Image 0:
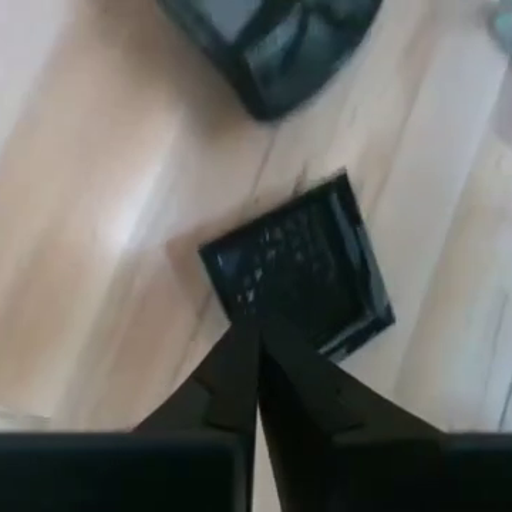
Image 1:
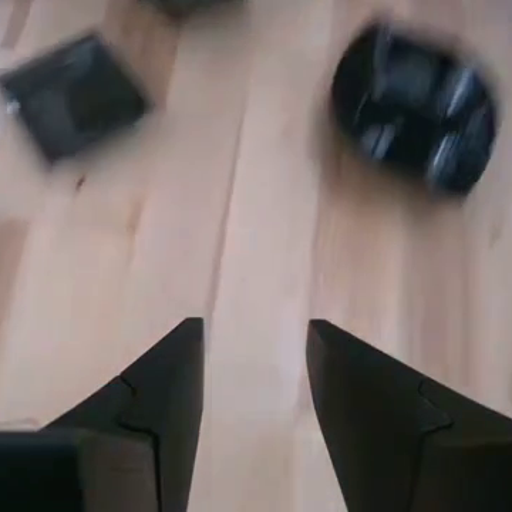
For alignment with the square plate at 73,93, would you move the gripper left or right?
left
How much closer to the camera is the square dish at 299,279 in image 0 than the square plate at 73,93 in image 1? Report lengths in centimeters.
7.4 cm
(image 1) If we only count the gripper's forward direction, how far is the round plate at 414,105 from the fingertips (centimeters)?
15.6 cm
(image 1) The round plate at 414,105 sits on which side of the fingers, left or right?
right
